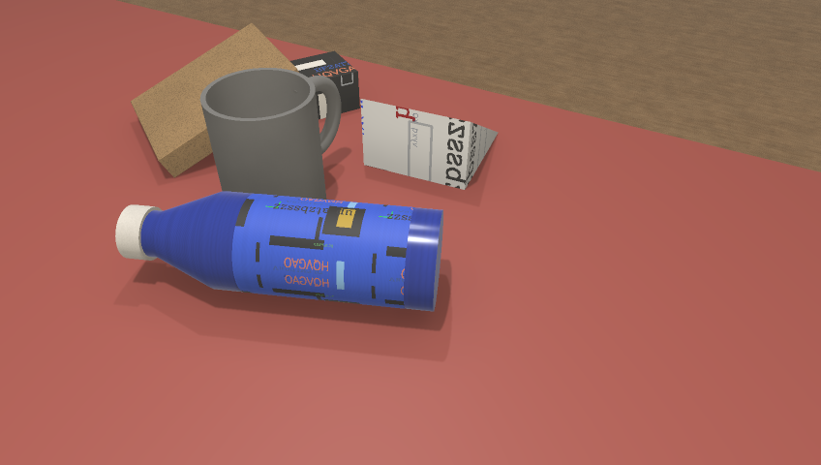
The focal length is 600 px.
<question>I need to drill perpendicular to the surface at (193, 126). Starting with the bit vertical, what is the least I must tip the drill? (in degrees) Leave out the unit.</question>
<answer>22</answer>
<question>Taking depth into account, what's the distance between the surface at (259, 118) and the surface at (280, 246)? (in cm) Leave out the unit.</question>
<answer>7.5</answer>
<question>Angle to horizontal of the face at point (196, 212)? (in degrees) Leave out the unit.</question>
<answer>26</answer>
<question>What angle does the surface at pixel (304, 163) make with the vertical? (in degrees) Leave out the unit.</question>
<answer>0</answer>
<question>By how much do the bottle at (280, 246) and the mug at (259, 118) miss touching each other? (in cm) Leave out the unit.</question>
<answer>1.0</answer>
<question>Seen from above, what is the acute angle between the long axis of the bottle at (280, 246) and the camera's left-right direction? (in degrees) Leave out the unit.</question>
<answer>7</answer>
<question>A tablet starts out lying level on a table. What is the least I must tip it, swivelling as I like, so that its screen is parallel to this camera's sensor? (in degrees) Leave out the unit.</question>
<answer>50</answer>
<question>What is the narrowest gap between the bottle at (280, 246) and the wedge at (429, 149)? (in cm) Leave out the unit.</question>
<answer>7.6</answer>
